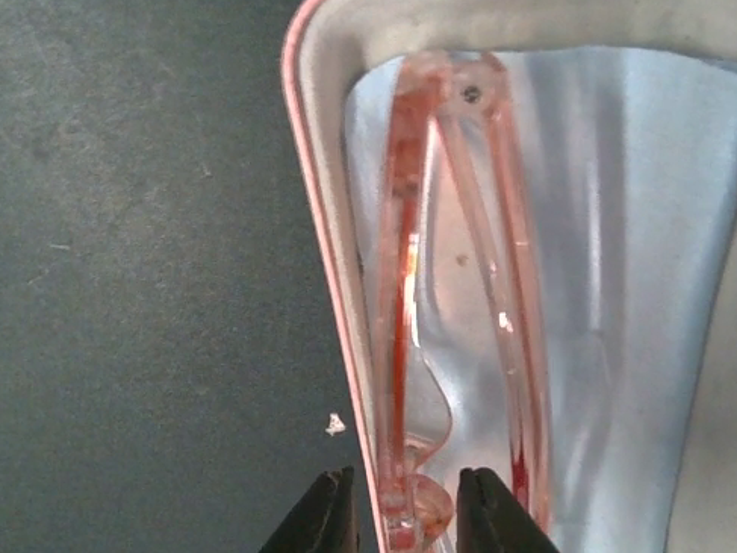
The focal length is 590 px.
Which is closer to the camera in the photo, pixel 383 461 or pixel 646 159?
pixel 646 159

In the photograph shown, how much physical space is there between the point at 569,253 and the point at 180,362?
86 millimetres

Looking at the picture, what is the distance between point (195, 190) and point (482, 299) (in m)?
0.058

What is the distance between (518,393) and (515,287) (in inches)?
0.93

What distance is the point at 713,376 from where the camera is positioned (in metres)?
0.104

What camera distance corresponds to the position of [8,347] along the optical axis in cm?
13.5

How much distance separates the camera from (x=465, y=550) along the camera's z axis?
8.7 centimetres

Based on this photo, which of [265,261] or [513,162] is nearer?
[513,162]

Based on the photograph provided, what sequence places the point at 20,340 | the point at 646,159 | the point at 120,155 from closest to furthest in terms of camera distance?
the point at 646,159
the point at 120,155
the point at 20,340

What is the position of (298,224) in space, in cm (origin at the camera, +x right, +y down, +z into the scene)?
(-1.3, -1.0, 11.5)

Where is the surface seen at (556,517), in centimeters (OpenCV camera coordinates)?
(4.2, 5.4, 12.9)

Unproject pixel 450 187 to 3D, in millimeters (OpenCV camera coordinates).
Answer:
(14, -15, 100)

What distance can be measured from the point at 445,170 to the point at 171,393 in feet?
0.272

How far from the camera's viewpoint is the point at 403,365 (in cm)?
11.6

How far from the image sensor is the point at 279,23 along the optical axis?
99 mm

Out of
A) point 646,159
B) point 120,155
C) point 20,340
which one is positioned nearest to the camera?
point 646,159

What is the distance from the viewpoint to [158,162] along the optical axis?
0.367ft

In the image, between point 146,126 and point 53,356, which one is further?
point 53,356

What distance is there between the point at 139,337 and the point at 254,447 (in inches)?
1.51

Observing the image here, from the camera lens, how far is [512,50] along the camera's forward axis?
0.092m

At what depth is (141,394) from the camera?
0.455ft

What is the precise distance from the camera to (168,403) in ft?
0.457
